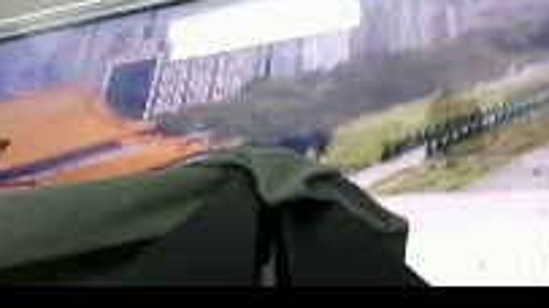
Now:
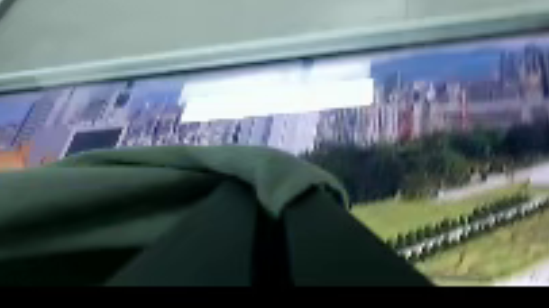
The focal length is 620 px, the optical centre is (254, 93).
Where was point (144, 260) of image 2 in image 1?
on the gripper
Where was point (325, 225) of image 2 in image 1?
on the gripper
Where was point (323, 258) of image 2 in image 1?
on the gripper
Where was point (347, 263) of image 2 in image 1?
on the gripper
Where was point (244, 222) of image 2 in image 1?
on the gripper
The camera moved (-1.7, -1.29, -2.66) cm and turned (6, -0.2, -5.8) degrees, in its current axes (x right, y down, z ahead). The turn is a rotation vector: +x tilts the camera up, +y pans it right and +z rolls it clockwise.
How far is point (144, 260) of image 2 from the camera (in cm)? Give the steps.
In image 1: it moves with the camera, so can't triangulate
Estimated depth ≈ 10.6 cm
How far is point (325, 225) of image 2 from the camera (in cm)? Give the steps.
In image 1: it moves with the camera, so can't triangulate
Estimated depth ≈ 12.1 cm
